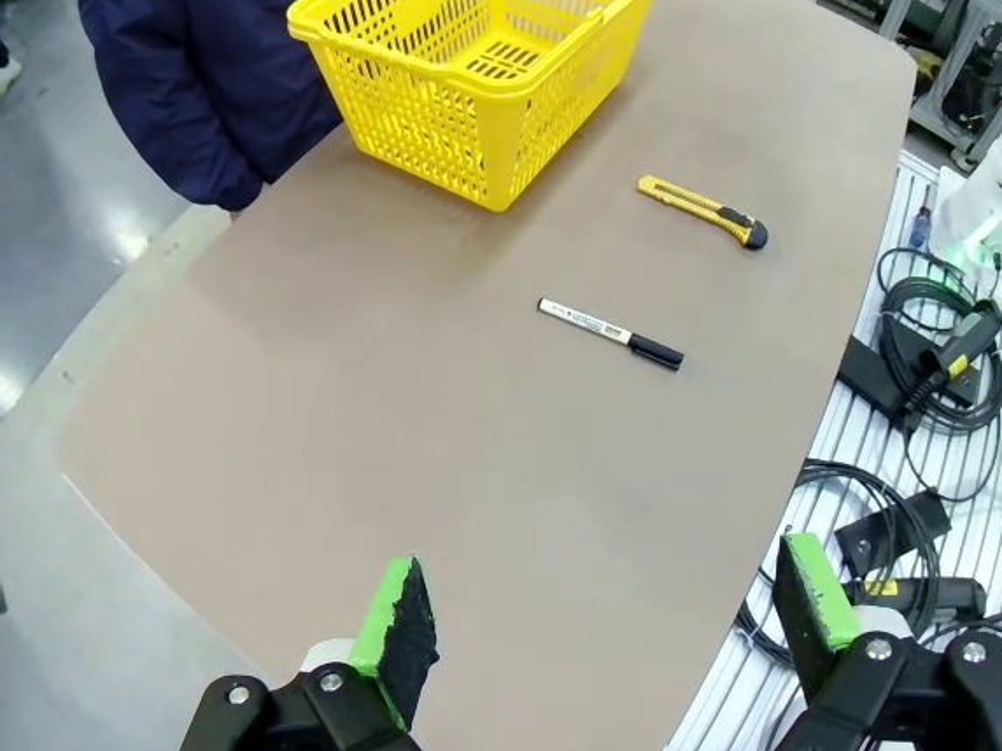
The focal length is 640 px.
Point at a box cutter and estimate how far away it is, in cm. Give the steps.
Position in the image: (701, 214)
Edge pixels: (639, 178), (766, 242)
Apparent size = sqrt((766 - 639)**2 + (242 - 178)**2) = 142 px
Real size ~ 14.8 cm
Distance = focal length * real size / apparent size = 640 * 14.8 / 142 = 66.7 cm
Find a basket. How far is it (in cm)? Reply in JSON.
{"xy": [484, 48], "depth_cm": 73.6}
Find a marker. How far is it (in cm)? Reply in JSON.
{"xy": [610, 333], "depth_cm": 55.4}
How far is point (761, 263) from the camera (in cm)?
61.3
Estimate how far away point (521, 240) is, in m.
0.601
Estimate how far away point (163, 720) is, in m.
1.054
